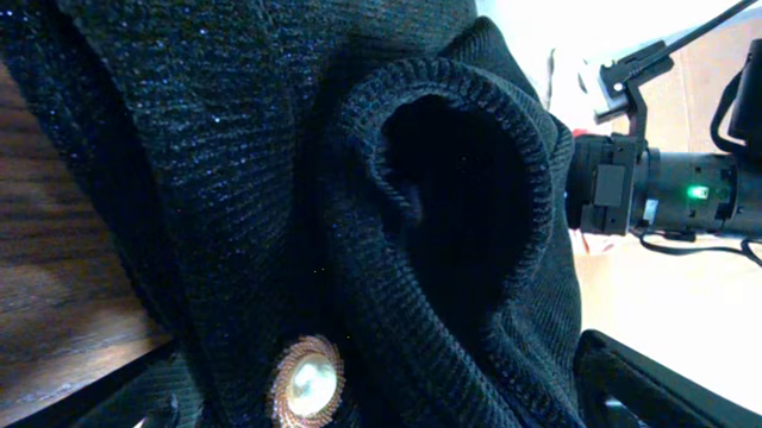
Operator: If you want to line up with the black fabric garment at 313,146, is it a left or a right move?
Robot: Left, judging by the image.
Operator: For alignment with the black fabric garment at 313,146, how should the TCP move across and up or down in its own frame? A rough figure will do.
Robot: Shift 1 in left and 2 in up.
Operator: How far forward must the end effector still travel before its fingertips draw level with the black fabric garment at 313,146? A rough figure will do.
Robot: Close to 1 in.
